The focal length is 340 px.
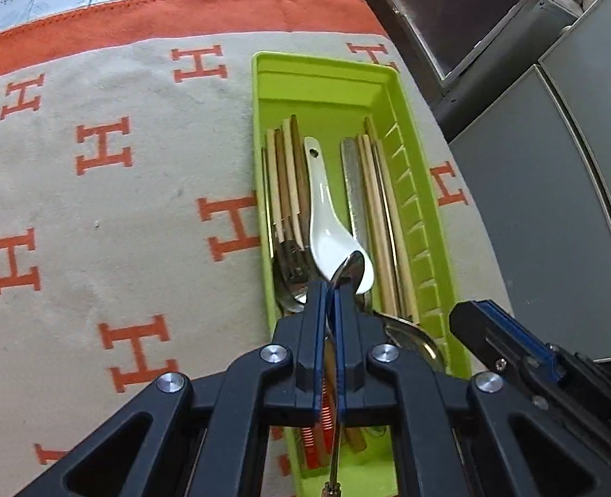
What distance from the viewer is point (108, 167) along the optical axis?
8.23 inches

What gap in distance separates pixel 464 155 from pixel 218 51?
0.603m

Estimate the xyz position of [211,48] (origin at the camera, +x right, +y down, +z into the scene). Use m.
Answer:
(-0.088, -0.175, 0.254)

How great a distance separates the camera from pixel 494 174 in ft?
1.953

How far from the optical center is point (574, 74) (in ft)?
1.189

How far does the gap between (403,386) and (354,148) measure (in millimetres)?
216

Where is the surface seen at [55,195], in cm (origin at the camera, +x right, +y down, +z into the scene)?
(-18.3, -2.9, 19.3)

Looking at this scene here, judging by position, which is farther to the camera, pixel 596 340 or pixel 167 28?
pixel 596 340

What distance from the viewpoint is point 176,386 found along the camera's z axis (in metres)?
0.073

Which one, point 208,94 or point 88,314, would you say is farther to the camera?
point 208,94

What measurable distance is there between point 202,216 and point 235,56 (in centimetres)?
15.1

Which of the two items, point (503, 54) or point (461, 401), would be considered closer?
point (461, 401)

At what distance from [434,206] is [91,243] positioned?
0.233 metres

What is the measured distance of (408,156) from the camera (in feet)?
0.768

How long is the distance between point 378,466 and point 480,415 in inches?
6.91

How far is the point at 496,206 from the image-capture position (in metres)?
0.609

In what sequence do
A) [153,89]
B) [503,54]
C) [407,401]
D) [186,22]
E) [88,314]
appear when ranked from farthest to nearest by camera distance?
[503,54], [186,22], [153,89], [88,314], [407,401]

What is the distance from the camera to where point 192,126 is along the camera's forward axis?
0.232m

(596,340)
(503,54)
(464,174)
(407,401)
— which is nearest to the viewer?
(407,401)

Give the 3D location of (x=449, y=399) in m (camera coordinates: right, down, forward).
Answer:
(0.033, 0.037, 0.069)

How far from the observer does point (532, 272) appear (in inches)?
21.34

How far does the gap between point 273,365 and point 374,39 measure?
1.149ft

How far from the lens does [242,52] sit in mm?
261
